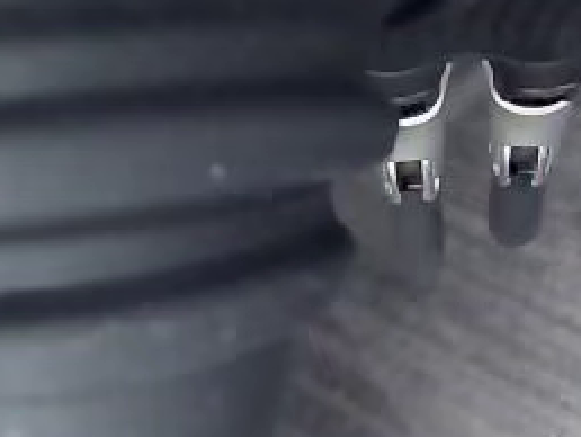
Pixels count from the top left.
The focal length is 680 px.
Question: Could you figure out which of the surface at (179, 388) and the surface at (320, 359) is farther away? Answer in a sentence.
Answer: For the surface at (179, 388) versus the surface at (320, 359), the deeper object is the surface at (320, 359).

Question: Can you tell me whether the surface at (546, 291) or the surface at (174, 129) is closer to the camera? Answer in a sentence.
Answer: Of the surface at (546, 291) and the surface at (174, 129), nearest the camera position is the surface at (174, 129).

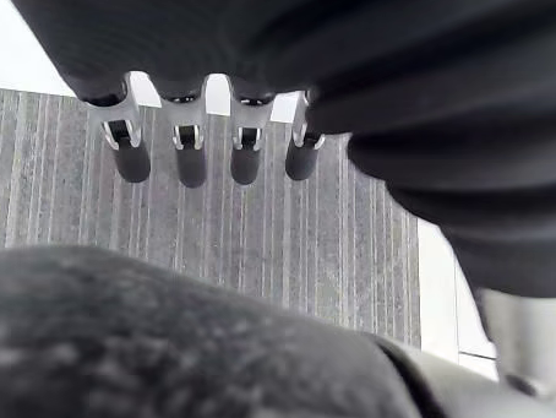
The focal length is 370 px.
Question: Could you figure out which of the surface at (42, 93) and the surface at (137, 298) is farther away? Answer in a sentence.
Answer: For the surface at (42, 93) versus the surface at (137, 298), the deeper object is the surface at (42, 93).

Question: Can you tell me whether the surface at (85, 294) or the surface at (167, 148) is closer to the camera? Answer in a sentence.
Answer: Of the surface at (85, 294) and the surface at (167, 148), nearest the camera position is the surface at (85, 294).

